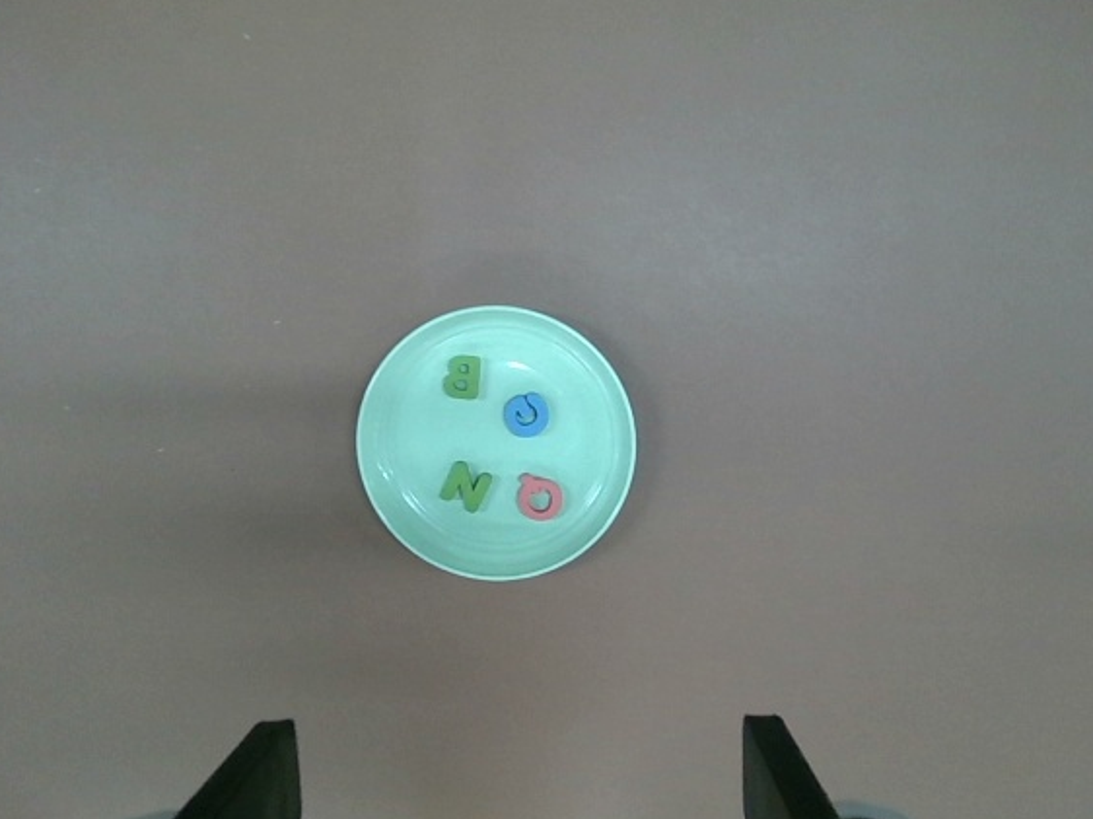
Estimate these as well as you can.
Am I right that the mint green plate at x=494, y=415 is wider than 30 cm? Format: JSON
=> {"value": false}
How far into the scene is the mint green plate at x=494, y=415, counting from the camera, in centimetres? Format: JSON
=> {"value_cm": 55.2}
